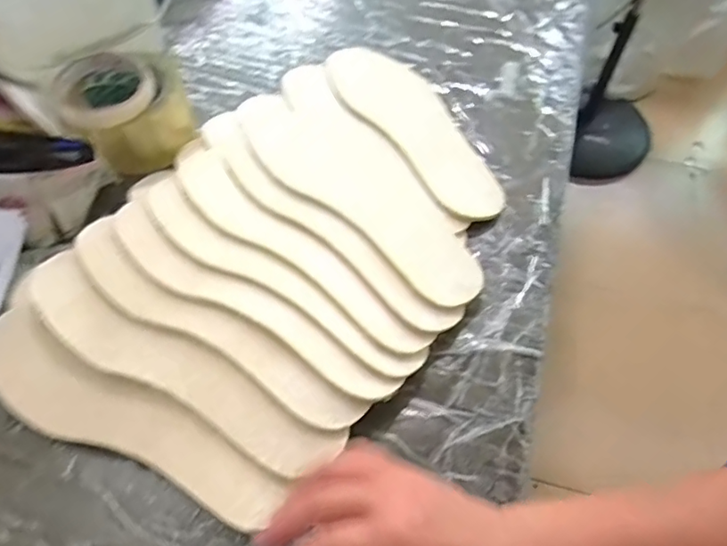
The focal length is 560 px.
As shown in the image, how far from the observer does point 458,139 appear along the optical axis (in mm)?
564

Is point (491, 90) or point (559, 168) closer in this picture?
point (559, 168)

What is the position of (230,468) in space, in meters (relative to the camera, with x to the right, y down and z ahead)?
(-0.089, 0.131, 0.377)

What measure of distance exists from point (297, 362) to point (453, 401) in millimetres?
119

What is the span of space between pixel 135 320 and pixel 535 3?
609 millimetres

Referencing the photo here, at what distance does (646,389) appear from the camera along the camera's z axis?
1538mm

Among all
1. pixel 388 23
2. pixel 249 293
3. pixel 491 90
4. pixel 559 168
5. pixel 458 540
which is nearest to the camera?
pixel 458 540

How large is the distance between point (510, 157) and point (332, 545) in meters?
0.41

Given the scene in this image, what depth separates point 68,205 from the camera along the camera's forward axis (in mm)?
485

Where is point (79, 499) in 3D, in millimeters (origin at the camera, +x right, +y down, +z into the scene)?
(-193, 154, 383)

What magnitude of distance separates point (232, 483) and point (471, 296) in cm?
22.5

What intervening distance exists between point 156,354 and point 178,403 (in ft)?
0.14

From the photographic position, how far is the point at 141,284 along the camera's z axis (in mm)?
434

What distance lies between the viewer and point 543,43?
2.142 ft

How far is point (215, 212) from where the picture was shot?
0.47 meters

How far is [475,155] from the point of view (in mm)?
550

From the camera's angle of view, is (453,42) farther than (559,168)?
Yes

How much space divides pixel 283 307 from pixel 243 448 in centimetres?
10.3

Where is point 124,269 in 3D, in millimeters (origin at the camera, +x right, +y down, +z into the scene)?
(-187, -3, 441)

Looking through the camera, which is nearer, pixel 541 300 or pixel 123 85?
pixel 541 300

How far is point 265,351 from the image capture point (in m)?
0.41

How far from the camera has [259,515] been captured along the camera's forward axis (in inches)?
14.33

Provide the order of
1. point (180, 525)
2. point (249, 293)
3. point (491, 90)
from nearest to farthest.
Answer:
point (180, 525) → point (249, 293) → point (491, 90)
